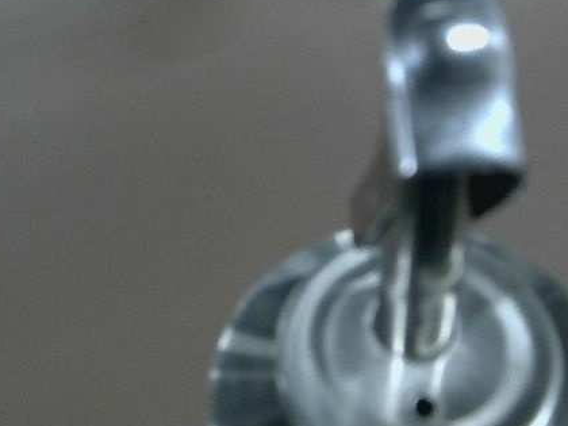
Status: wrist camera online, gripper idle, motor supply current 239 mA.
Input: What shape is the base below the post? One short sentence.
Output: The base is round.
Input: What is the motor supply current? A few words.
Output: 239 mA
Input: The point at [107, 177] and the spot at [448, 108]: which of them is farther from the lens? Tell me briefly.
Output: The point at [107, 177] is further away.
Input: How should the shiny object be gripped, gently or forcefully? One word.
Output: Gently
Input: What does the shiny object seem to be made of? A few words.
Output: Shiny, silvery metal
